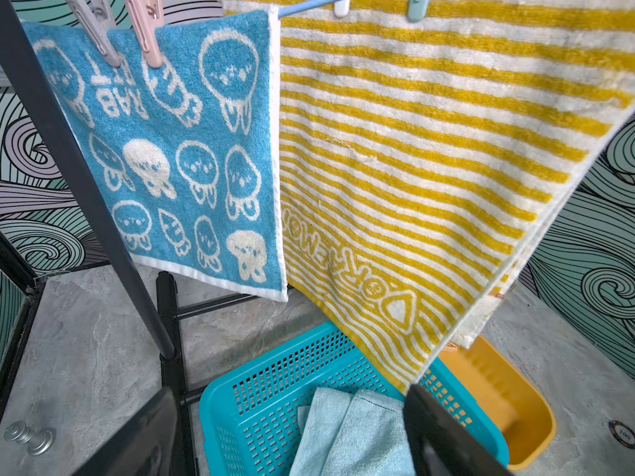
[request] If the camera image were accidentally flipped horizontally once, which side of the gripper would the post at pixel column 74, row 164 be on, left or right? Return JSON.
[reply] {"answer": "right"}
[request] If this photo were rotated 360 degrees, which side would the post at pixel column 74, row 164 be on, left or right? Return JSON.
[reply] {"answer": "left"}
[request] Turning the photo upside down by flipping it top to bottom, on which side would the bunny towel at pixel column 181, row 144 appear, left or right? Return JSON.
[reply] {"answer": "left"}
